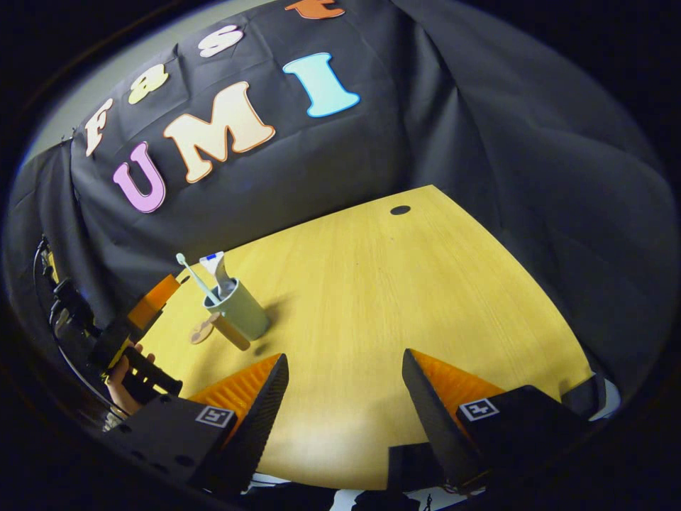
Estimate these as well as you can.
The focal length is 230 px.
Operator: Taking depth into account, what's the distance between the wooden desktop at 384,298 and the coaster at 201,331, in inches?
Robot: 15.3 inches
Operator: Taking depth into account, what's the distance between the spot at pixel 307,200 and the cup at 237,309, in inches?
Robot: 20.8 inches
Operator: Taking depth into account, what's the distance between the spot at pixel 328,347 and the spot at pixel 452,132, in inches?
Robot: 31.3 inches
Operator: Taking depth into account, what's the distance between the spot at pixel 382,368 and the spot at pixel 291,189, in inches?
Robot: 26.4 inches
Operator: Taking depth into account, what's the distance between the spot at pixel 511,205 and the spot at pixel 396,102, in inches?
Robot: 22.6 inches
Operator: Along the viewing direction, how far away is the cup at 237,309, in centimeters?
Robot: 31.9 centimeters
